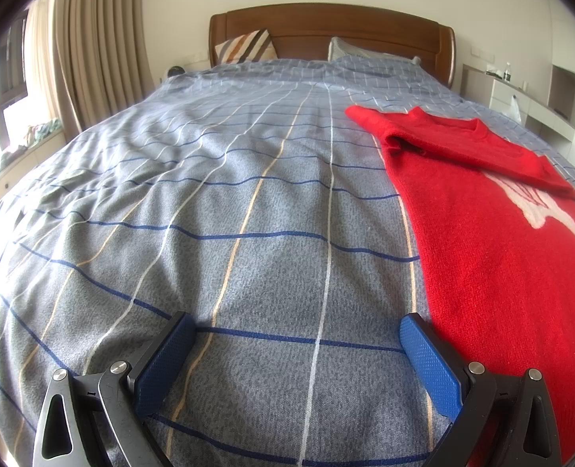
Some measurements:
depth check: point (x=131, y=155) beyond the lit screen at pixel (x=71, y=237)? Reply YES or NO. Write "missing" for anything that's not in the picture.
missing

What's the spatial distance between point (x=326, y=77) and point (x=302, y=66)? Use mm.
About 229 millimetres.

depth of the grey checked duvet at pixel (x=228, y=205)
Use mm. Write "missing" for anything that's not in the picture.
About 150 millimetres.

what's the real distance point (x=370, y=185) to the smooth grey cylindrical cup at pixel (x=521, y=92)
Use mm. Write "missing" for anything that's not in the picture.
missing

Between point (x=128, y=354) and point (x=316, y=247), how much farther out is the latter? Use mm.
About 39 millimetres.

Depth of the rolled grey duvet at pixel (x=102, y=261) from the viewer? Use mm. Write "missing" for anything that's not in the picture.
missing

